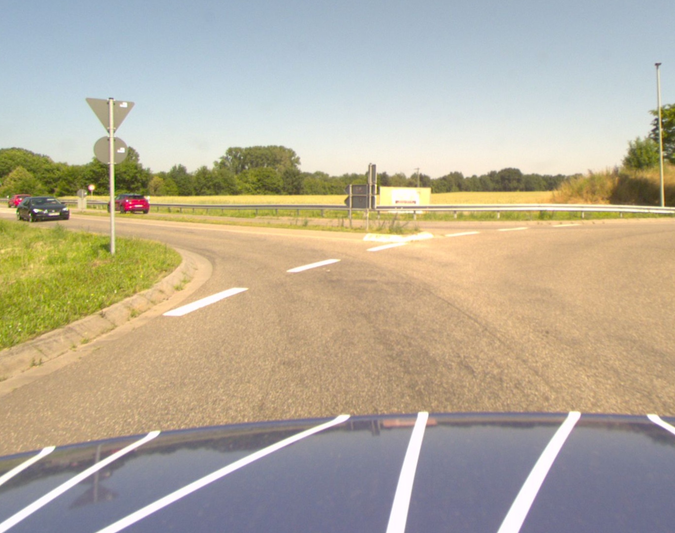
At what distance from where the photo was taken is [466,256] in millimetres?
10522

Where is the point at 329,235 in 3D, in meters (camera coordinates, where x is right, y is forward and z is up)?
(-0.14, 15.29, 1.07)

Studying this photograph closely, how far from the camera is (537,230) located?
16.5 meters

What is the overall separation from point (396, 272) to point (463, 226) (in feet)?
38.5

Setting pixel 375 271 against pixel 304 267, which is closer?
pixel 375 271

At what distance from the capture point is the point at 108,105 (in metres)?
9.91

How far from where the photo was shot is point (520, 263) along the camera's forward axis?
9.25 metres

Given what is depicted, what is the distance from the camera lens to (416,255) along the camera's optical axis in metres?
10.9

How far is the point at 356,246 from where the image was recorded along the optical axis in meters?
13.4

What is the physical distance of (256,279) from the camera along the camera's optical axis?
30.6 feet

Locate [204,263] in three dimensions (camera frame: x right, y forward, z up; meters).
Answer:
(-3.06, 11.90, 0.16)

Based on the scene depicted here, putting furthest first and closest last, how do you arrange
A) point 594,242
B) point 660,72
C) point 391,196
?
1. point 391,196
2. point 660,72
3. point 594,242

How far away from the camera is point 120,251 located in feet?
40.6

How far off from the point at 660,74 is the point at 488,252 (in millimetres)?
17133

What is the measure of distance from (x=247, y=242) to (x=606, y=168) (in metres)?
27.6

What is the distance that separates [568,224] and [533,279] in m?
12.8

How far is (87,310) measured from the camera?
6.60 m

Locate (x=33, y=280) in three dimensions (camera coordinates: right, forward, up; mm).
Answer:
(-4938, 8846, -118)

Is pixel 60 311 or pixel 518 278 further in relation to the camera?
pixel 518 278

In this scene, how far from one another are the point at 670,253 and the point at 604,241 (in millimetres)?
3022

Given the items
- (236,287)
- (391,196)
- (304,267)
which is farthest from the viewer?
(391,196)

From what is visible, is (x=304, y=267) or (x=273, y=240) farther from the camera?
(x=273, y=240)

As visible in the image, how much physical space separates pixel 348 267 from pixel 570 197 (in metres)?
25.4
